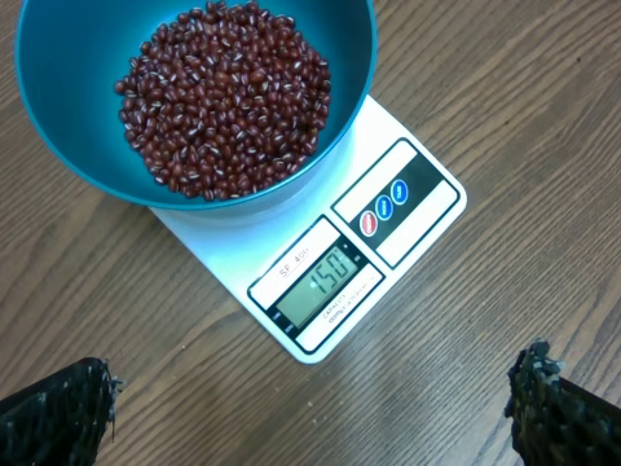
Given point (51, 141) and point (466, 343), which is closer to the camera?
point (51, 141)

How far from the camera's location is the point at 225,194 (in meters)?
0.235

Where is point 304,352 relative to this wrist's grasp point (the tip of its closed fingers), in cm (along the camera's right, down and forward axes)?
(-0.4, 3.8, 15.7)

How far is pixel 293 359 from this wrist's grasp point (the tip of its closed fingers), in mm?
178

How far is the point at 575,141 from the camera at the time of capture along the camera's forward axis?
294mm

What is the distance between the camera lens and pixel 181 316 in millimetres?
272

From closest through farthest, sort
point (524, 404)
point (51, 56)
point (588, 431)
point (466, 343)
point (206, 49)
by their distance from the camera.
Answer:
point (588, 431) → point (524, 404) → point (51, 56) → point (206, 49) → point (466, 343)

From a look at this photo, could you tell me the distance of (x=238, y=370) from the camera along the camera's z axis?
10.44 inches

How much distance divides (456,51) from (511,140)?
3.07 inches

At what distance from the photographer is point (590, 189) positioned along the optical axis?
28.7 centimetres

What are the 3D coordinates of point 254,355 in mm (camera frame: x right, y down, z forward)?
(-36, 78, 267)

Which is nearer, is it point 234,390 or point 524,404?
point 524,404

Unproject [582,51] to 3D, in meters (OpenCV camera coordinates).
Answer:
(0.203, -0.135, 0.307)

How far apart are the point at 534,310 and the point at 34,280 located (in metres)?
0.329

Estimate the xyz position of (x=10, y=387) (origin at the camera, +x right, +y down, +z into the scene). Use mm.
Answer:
(-188, 97, 264)

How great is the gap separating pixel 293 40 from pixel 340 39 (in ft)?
0.103

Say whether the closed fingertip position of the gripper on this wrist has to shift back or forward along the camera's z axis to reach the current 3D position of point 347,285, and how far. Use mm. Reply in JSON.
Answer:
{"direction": "forward", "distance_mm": 164}

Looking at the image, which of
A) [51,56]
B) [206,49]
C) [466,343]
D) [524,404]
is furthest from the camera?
[466,343]

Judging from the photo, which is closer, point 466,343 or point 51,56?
point 51,56

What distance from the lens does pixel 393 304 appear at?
0.273 meters

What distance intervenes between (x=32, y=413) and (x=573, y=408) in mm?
95

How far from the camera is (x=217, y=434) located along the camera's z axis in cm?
25.8

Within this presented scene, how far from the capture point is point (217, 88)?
23.7 centimetres

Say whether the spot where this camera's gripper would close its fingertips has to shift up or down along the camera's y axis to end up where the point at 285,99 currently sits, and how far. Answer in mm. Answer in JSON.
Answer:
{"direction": "up", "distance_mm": 109}

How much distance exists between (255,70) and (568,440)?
8.72 inches

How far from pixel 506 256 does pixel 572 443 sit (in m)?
0.221

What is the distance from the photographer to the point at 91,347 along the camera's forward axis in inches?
10.55
